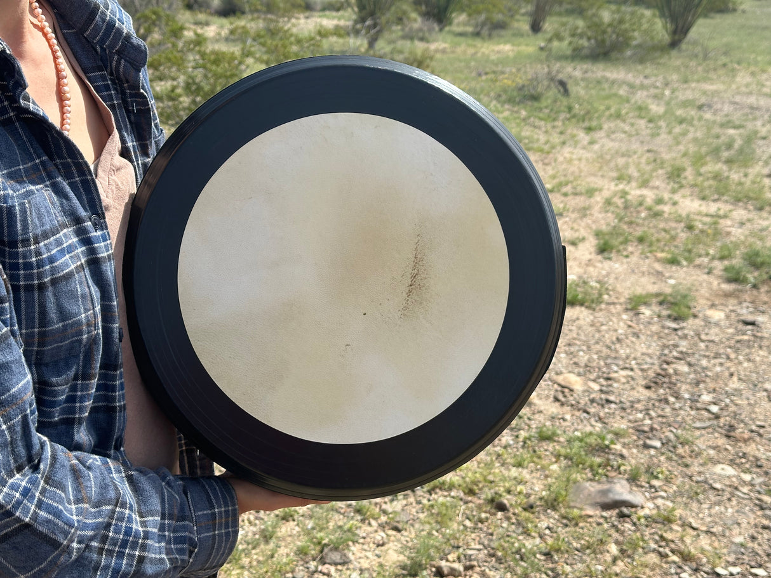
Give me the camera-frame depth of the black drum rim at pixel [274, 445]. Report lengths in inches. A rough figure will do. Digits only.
36
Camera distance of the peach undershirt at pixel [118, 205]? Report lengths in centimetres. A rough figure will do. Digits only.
93
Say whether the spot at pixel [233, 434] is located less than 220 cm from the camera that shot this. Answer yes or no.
yes
